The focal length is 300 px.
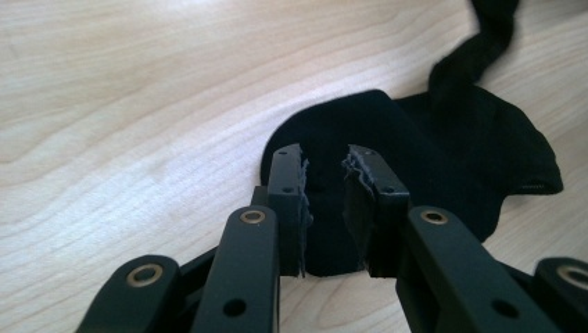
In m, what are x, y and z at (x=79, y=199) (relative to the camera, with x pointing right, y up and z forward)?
(-0.087, -0.013, 0.122)

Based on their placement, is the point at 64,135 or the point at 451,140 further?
the point at 451,140

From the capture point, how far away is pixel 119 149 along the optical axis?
13.1cm

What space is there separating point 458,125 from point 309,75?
8.9cm

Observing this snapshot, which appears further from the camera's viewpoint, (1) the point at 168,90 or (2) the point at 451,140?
(2) the point at 451,140

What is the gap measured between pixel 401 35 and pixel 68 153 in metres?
0.192

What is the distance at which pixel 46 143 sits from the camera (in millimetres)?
125

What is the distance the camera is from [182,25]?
157 mm

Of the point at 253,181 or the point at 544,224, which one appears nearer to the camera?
the point at 253,181

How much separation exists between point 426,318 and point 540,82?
22.1 cm

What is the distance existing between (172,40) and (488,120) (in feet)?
0.584

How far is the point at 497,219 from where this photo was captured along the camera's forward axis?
0.160 metres

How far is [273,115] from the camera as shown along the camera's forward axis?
153mm

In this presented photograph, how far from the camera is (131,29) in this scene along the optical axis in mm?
150

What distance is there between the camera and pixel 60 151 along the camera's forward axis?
0.411 feet

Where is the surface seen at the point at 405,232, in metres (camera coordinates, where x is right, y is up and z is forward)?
(0.028, -0.016, 0.075)

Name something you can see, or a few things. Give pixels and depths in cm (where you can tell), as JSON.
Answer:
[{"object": "cloth", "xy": [470, 151], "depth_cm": 16.6}, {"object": "twisted strand", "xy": [497, 27]}]

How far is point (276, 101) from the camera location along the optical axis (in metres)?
0.156
